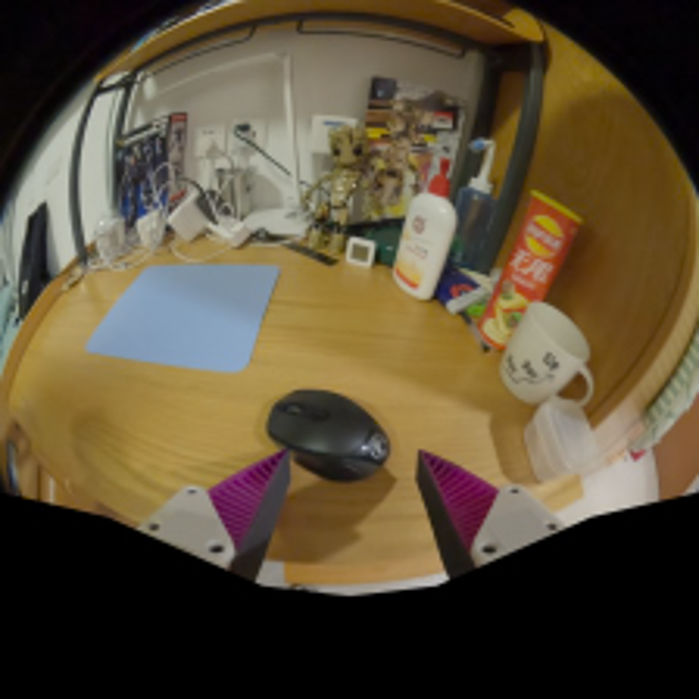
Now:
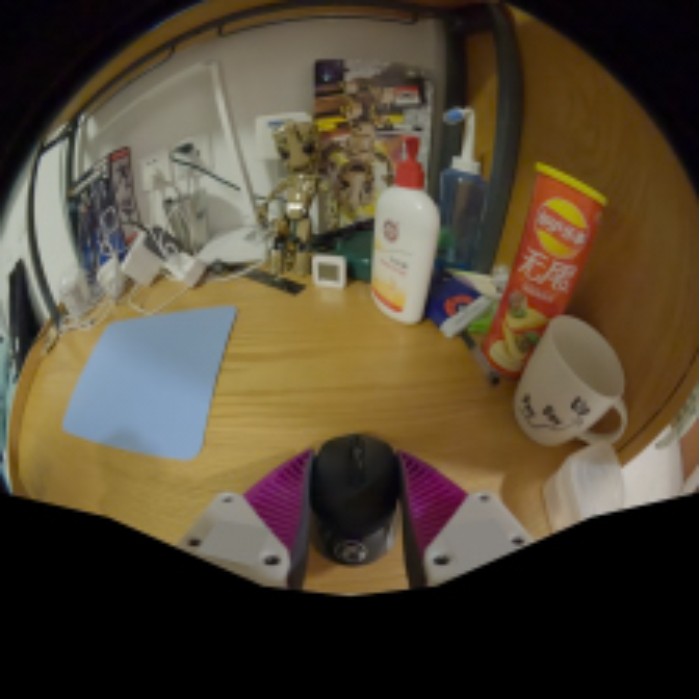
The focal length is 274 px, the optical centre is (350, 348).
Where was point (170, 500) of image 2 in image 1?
[208, 405]
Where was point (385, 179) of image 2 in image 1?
[412, 187]
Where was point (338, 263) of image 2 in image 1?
[369, 246]
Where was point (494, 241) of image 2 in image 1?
[496, 249]
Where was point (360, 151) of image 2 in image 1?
[396, 160]
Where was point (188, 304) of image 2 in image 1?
[233, 260]
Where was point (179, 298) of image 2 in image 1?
[223, 254]
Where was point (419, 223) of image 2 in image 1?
[442, 222]
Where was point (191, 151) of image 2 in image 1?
[248, 131]
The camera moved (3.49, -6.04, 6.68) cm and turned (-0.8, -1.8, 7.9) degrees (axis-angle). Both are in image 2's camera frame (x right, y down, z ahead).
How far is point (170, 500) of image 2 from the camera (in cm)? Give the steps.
In image 1: (208, 405)
Lens distortion: too large to triangulate
Depth ~ 16.0 cm
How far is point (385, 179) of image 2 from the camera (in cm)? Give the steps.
In image 1: (412, 187)
Lens distortion: too large to triangulate
Depth ~ 39.2 cm
